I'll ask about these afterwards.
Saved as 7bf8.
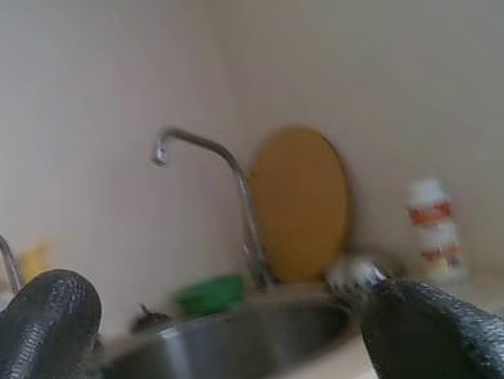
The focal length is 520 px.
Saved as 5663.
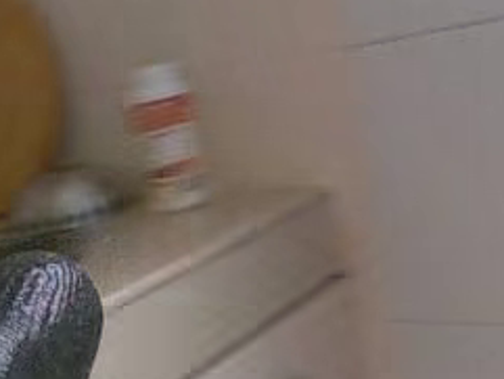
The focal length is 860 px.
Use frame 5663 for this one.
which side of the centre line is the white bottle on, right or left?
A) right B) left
B)
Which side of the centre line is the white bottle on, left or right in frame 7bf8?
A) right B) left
A)
